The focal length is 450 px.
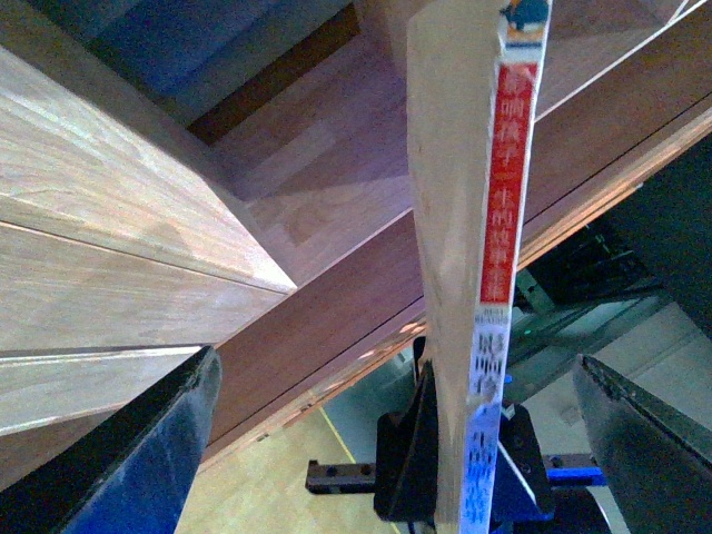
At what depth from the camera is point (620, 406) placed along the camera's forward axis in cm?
8.6

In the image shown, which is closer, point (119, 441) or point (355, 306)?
point (119, 441)

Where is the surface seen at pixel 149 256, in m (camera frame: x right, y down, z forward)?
(-0.160, -0.013, 0.344)

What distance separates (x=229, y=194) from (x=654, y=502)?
67.4 centimetres

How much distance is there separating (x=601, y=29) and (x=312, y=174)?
496 mm

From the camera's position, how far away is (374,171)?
0.719 metres

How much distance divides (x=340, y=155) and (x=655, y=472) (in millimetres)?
703

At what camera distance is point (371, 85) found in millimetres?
754

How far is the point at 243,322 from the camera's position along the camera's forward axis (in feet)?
2.191

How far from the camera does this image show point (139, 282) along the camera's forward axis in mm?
366

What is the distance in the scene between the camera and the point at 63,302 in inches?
12.79

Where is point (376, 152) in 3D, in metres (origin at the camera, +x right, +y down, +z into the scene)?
(0.034, -0.196, 0.724)

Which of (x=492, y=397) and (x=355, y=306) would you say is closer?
(x=492, y=397)

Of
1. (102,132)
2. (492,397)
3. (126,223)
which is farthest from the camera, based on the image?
(102,132)

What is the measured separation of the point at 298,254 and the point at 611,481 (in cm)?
64.5

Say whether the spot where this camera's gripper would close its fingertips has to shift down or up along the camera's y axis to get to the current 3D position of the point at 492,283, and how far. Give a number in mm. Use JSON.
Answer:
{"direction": "up", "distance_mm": 20}

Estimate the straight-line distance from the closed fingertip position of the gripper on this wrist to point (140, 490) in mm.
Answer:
55

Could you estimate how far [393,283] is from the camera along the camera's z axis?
31.14 inches

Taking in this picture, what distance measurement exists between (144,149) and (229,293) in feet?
0.587

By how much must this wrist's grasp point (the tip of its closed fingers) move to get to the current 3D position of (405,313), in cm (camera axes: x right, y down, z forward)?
(8.1, 5.0, 70.1)

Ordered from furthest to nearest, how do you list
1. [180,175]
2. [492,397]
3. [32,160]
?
[180,175]
[32,160]
[492,397]

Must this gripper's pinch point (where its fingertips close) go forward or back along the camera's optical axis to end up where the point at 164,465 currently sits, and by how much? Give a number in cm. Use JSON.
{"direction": "back", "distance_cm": 2.4}

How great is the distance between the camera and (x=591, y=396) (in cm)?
9.6

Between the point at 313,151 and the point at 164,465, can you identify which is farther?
the point at 313,151

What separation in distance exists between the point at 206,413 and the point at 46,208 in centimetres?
21.3

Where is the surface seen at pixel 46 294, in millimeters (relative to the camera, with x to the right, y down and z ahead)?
(-213, 14, 303)

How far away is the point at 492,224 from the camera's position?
0.257 feet
